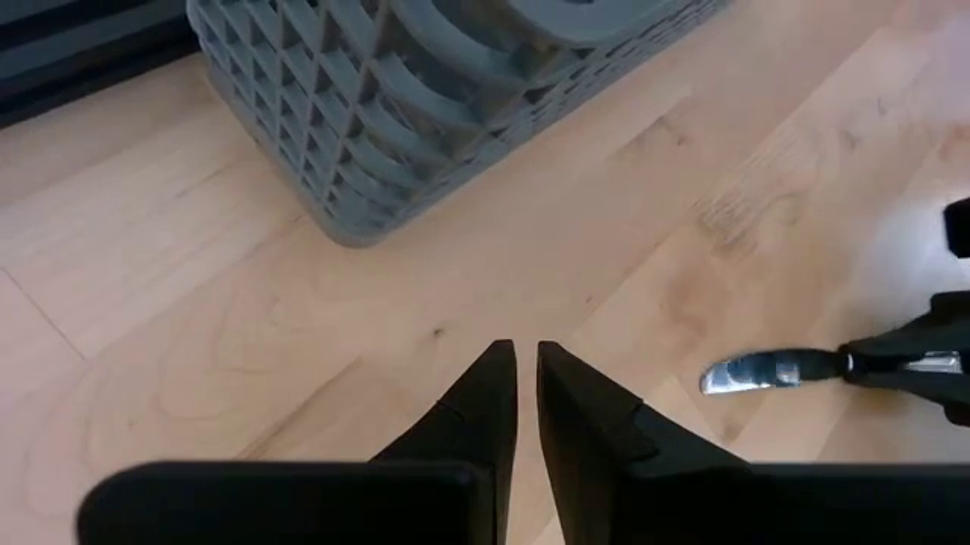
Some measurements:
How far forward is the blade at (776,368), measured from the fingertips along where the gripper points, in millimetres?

114 millimetres.

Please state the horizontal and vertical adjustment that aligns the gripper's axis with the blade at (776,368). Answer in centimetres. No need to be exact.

Right: 13 centimetres and down: 7 centimetres.

